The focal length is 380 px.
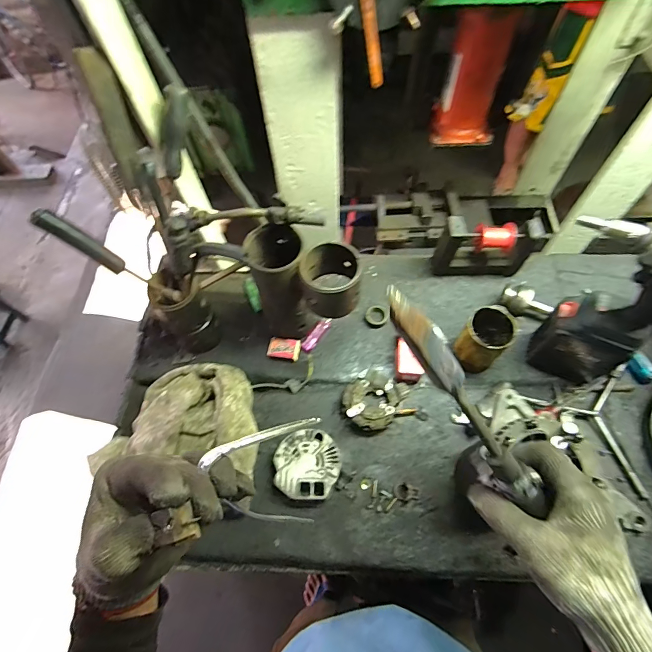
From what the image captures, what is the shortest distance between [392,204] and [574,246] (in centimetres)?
45.9

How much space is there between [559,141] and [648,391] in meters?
0.733

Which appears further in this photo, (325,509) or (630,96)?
(630,96)

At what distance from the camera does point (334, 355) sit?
2.363 feet

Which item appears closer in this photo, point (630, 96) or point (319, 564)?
point (319, 564)

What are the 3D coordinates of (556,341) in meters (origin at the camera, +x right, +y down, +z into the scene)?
(0.369, 0.024, 0.601)

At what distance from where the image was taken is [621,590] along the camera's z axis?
259 mm

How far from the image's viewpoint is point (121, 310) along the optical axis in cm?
207.8

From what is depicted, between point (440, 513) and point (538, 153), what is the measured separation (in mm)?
1029

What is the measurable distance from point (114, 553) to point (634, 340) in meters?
0.663

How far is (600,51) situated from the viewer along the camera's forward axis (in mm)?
841

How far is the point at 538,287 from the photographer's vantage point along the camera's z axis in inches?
30.55

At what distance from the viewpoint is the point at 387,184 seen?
2.087m

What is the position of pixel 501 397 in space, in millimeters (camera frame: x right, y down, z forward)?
(235, 96, 503)

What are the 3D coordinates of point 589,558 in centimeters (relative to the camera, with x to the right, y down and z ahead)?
(18.7, 16.5, 26.6)

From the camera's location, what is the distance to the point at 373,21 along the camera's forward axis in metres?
0.516

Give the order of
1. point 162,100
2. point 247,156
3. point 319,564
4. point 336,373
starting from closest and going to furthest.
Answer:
point 162,100
point 319,564
point 336,373
point 247,156

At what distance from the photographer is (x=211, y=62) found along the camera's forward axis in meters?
1.779

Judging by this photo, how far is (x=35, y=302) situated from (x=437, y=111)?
2.579 metres

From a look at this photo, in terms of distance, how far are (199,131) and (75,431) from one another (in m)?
1.629

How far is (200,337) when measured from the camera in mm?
710

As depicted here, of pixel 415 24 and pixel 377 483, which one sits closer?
pixel 415 24

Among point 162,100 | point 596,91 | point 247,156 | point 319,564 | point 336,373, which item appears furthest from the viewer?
point 247,156
